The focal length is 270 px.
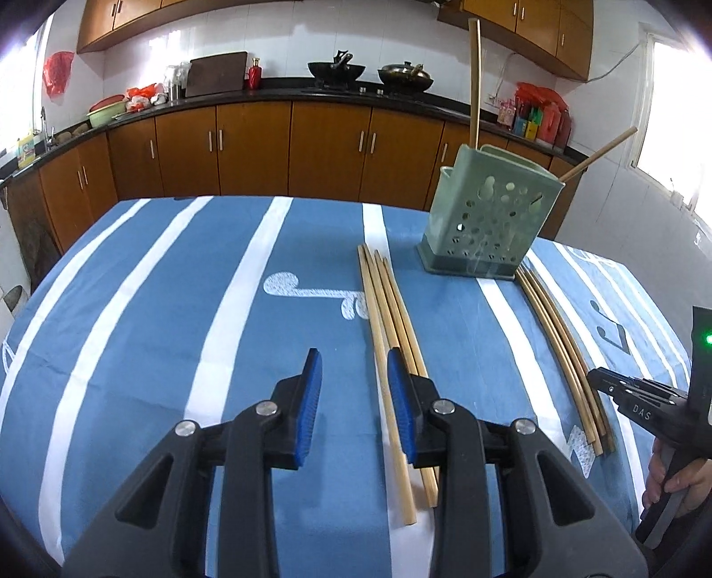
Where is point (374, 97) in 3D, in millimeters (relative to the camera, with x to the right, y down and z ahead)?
(92, -947, 1097)

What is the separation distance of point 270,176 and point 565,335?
4.538ft

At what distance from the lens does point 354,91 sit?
117.2cm

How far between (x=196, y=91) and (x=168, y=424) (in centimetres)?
197.8

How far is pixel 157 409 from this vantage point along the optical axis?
13.7cm

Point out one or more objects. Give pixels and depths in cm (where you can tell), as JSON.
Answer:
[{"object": "kitchen counter", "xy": [267, 94], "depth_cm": 98.9}, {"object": "table", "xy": [156, 311], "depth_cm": 19.8}, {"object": "window", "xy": [668, 111]}, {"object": "green perforated utensil holder", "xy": [487, 218], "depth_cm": 24.7}]

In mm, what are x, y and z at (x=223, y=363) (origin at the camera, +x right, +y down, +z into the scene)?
(-96, 53, 177)

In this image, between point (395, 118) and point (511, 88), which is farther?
point (511, 88)

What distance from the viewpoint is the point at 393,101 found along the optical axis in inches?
42.45

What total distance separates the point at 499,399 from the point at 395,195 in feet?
4.506

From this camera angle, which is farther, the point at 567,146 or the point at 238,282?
the point at 567,146

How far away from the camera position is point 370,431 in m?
0.157

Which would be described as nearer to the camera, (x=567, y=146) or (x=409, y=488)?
(x=409, y=488)

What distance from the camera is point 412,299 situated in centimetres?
25.8

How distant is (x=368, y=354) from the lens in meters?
0.203

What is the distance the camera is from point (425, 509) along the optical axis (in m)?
0.119

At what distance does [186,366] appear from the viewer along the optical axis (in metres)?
0.168

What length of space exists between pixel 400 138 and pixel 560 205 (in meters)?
1.272
